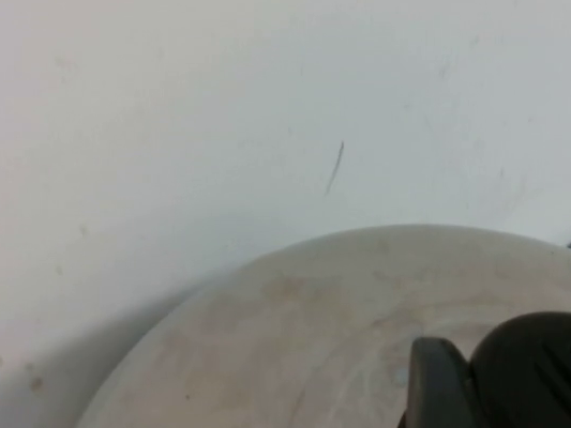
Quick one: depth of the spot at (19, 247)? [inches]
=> 7.9 inches
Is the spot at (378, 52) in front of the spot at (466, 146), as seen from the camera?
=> yes
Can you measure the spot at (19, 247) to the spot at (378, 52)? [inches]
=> 6.0 inches
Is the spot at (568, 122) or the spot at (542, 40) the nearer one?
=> the spot at (542, 40)
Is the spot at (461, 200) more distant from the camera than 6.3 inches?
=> yes
